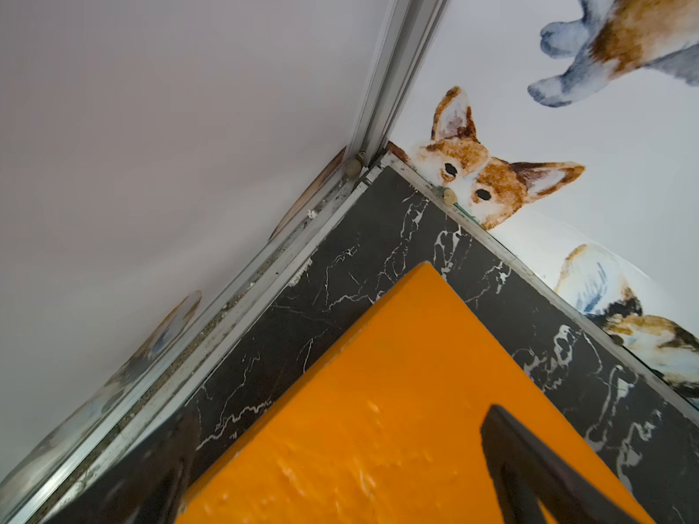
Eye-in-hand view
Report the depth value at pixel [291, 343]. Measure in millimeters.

274

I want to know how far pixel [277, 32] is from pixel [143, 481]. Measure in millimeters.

177

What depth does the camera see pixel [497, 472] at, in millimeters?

89

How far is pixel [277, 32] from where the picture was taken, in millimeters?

147

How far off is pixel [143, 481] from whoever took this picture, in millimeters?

70

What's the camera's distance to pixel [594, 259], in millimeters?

328

